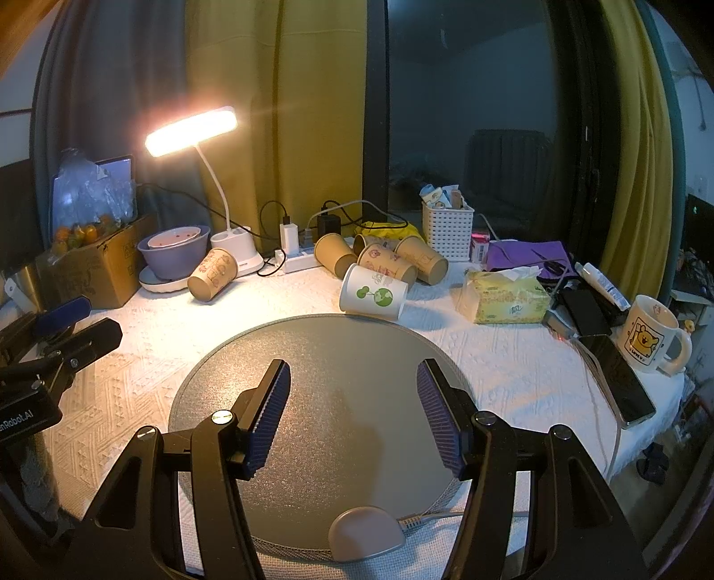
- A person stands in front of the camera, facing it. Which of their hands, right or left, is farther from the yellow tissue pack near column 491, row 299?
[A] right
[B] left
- A
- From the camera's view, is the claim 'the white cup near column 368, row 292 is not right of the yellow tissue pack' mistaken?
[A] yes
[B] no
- B
